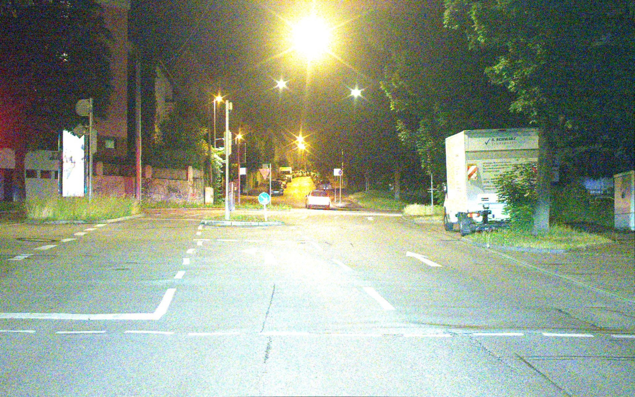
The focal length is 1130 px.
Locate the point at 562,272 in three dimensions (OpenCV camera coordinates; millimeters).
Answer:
(4380, 1368, 20112)

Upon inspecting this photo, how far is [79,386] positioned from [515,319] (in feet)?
20.5

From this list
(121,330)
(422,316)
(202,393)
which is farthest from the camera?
(422,316)

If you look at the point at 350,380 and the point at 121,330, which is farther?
the point at 121,330

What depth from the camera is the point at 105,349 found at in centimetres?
1040

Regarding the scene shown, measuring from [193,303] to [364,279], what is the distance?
4389mm

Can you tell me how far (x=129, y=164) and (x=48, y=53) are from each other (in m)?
20.2

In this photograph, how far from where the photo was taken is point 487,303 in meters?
14.9

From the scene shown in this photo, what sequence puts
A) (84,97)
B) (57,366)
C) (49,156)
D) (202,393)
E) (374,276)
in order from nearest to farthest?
(202,393) → (57,366) → (374,276) → (84,97) → (49,156)

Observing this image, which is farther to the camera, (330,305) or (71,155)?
(71,155)

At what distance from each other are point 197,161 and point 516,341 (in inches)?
2503

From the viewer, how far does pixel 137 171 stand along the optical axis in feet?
226

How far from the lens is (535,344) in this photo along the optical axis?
36.4ft

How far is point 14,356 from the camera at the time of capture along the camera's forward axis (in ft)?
32.9

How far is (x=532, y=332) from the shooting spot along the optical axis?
11.8m

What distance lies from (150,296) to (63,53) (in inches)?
1428

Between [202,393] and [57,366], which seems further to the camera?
[57,366]

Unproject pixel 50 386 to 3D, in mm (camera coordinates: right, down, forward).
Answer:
(-1994, 1435, 8516)

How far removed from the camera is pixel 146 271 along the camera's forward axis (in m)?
19.3

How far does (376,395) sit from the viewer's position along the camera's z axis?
8233 mm

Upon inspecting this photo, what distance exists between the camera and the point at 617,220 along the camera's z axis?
36.7m

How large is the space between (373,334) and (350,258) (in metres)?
11.7

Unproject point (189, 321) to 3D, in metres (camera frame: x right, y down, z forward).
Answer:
(-1.40, 1.40, 12.58)
